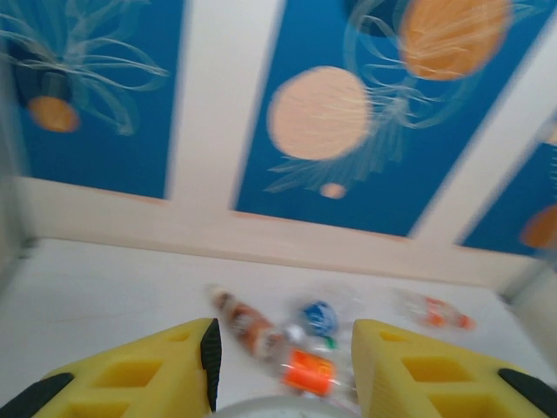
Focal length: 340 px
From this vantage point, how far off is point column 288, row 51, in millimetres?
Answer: 515
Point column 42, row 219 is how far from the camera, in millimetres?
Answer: 662
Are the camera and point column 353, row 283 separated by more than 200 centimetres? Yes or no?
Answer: no
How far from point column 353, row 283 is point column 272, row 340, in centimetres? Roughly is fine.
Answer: 31
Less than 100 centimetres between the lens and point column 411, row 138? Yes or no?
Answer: yes
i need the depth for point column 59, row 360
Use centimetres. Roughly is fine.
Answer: 50
